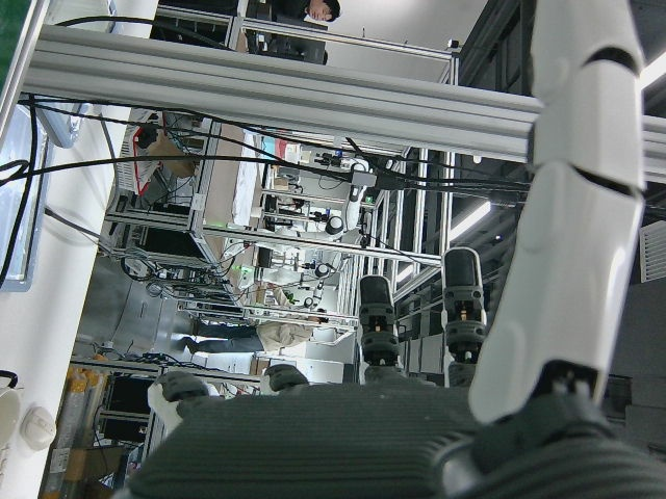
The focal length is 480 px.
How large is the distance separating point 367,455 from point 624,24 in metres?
0.100

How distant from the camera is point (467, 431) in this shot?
0.314 feet

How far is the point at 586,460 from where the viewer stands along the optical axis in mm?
76

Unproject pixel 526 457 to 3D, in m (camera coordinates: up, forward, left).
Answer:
(-0.034, 0.080, -0.032)

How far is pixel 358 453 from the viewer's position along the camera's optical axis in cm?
9.2

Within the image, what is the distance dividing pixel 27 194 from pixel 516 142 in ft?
1.740

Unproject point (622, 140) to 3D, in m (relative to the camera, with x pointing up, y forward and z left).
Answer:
(0.021, 0.088, -0.053)

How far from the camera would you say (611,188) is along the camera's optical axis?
8.7cm

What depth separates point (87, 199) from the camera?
105.8 cm

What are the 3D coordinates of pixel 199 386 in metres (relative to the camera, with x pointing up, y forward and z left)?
(-0.052, 0.187, 0.052)

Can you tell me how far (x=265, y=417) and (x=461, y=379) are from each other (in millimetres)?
159

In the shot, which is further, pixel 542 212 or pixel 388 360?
pixel 388 360

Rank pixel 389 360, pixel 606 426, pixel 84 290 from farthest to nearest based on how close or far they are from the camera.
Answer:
pixel 84 290 → pixel 389 360 → pixel 606 426

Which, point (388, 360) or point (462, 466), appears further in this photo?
point (388, 360)

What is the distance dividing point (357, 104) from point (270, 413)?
1.402 ft

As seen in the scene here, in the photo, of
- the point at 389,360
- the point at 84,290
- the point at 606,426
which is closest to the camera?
the point at 606,426

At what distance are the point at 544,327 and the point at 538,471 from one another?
0.078 feet

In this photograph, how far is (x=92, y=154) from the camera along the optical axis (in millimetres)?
1014

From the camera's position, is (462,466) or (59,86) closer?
(462,466)

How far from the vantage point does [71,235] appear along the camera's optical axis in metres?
1.007

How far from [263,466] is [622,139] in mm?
89

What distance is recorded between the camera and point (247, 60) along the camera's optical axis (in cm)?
49.0

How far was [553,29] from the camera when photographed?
104 mm
